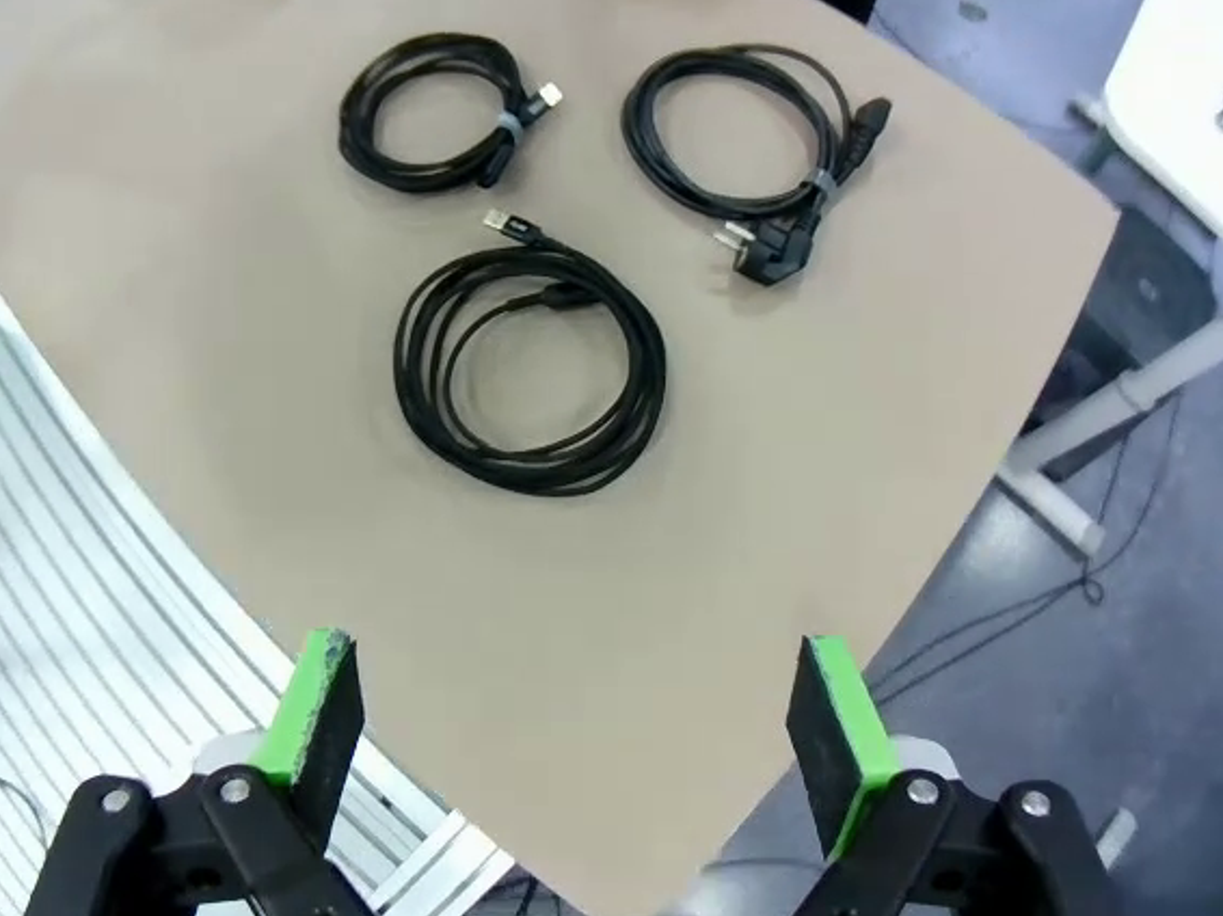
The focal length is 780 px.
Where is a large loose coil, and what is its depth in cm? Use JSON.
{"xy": [424, 374], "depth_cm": 46.4}
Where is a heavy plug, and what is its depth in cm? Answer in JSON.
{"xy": [787, 249], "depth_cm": 44.9}
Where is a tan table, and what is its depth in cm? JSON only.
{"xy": [895, 389], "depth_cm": 44.0}
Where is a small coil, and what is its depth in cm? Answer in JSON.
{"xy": [366, 119], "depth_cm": 51.4}
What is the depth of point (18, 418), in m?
0.651
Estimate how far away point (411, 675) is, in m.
0.418
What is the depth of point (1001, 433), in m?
0.427
